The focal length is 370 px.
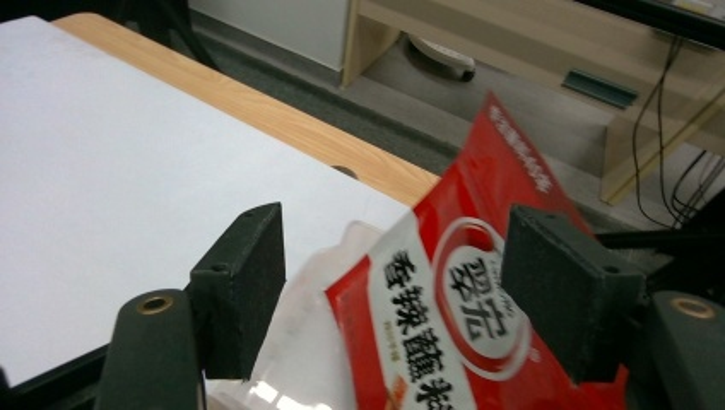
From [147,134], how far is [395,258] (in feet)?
1.155

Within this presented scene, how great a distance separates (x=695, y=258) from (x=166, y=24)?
1.962 m

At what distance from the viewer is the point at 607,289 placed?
6.6 centimetres

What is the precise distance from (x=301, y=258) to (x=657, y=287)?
1.258 meters

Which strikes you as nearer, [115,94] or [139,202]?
[139,202]

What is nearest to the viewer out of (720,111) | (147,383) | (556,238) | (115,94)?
(147,383)

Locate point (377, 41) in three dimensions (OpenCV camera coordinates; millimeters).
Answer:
(71, -752, 1712)

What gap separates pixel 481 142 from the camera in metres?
0.186

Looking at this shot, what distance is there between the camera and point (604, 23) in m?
1.063

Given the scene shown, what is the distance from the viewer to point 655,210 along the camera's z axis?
1361 millimetres

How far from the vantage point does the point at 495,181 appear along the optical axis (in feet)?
0.567

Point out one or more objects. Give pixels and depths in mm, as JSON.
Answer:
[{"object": "red seasoning packet", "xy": [477, 333], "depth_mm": 177}]

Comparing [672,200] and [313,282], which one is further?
[672,200]

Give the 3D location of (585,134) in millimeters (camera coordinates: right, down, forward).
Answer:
(1013, -319, 1671)

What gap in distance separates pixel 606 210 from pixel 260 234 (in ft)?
5.209

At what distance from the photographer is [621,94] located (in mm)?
1158

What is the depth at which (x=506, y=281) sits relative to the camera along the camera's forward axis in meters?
0.100

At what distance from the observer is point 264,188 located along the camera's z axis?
40.8 centimetres
